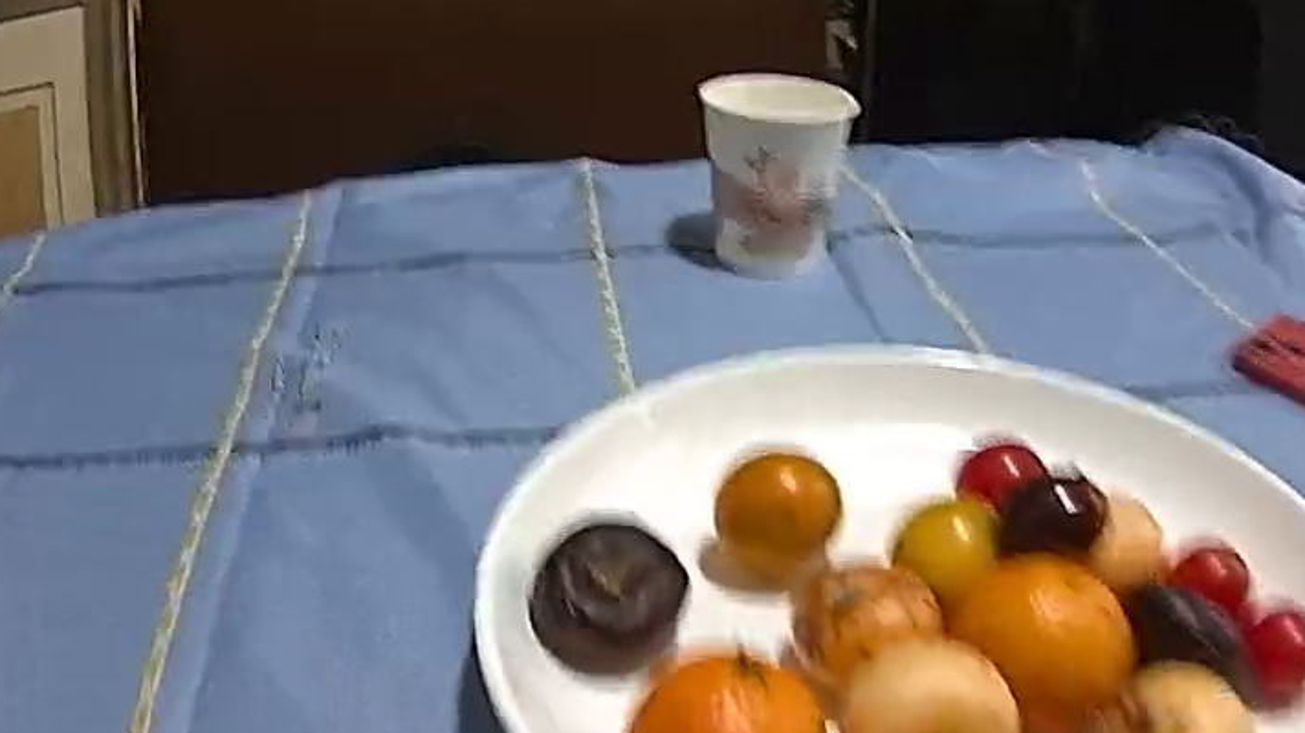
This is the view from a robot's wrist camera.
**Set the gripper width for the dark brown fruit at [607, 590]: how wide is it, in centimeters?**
around 3.8 centimetres

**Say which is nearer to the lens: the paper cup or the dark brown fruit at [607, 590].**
the dark brown fruit

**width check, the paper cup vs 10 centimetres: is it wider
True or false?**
false

